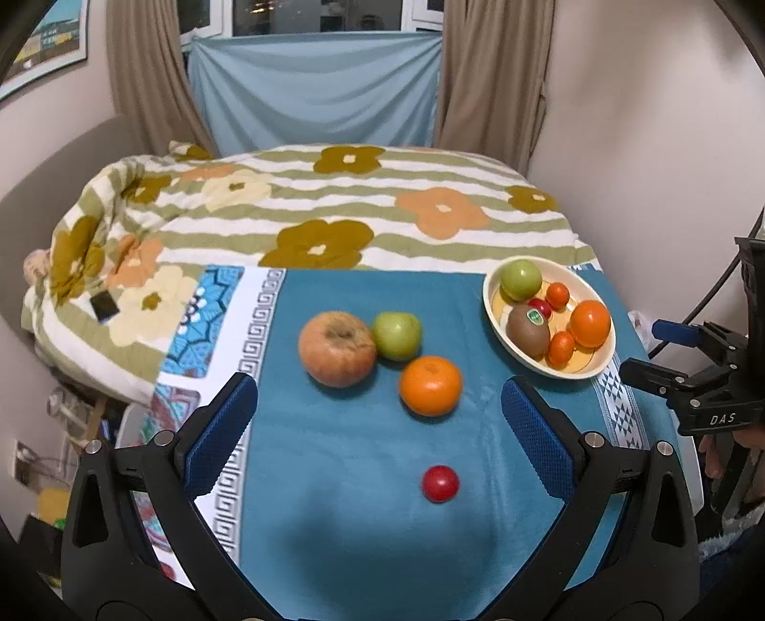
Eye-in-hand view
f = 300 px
### Would the orange go between two walls 140 mm apart? Answer yes or no.
yes

### Can the hand, opened 100 mm, get around the reddish apple at (337, 355)? Answer yes or no.
yes

### So how far away from us is the small red fruit in this picture?
199 mm

### Pick the farther one: the green apple at (396, 335) or the blue cloth.
the green apple

